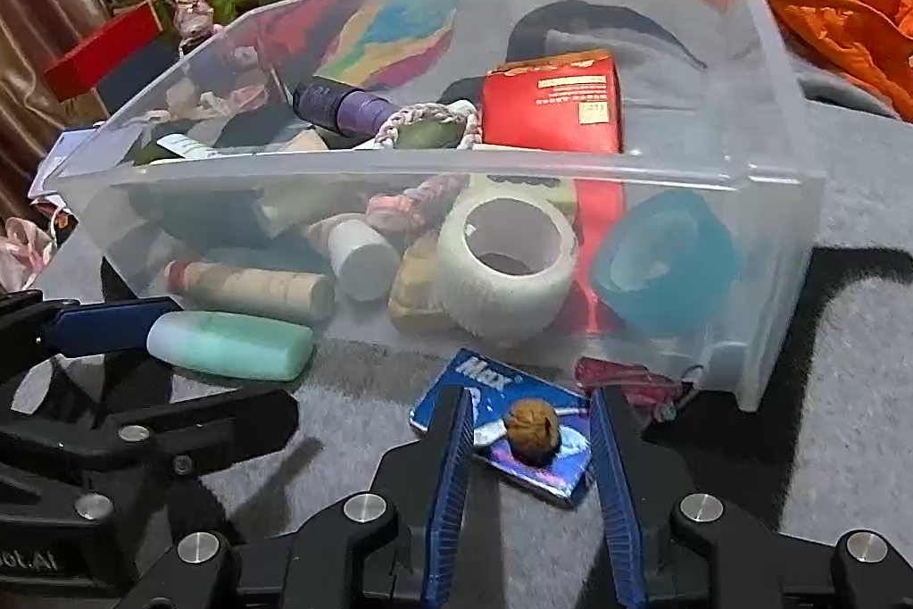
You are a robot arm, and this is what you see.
distance from camera to the brown walnut-like nut? -> 12 cm.
teleop here, will the brown walnut-like nut fit between the pads at 3 cm open? Yes or no? -> Yes.
